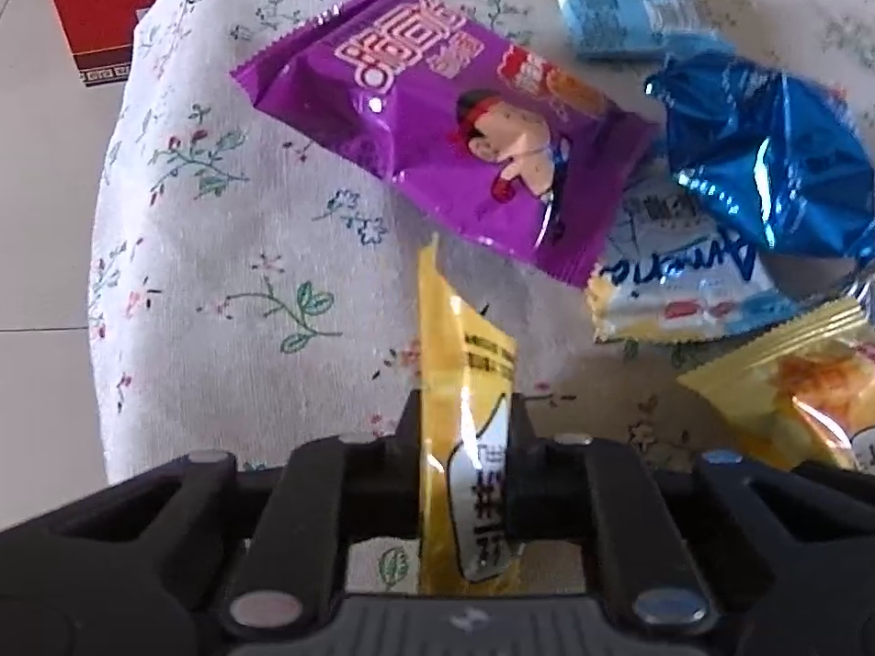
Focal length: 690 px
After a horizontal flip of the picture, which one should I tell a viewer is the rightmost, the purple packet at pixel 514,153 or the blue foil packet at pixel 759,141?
The purple packet.
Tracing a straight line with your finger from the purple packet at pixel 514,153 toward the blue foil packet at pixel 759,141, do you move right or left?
Right.
